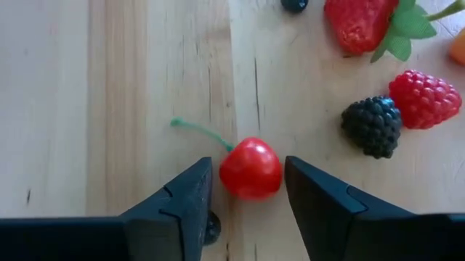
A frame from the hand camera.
If someone named the wrong side of the red cherry located at (251, 170) for the raspberry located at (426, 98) from the camera's view, which side would the error say: left or right? Answer: Left
After giving the photo a quarter turn to the right, is the gripper above or below the raspberry? Answer: Above
If you stood in front of the camera looking at it, would the blackberry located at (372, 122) be on your right? Answer: No
Sweeping a vertical line from the image's left edge toward its right, would it reach the blackberry before the red cherry located at (251, 170)? Answer: No
If pixels are streamed from the bottom row upward, does the raspberry arrive before the red cherry located at (251, 170)? Answer: No
Is the strip of image to the left of the strawberry located at (357, 17) narrower than the strip to its right? Answer: No
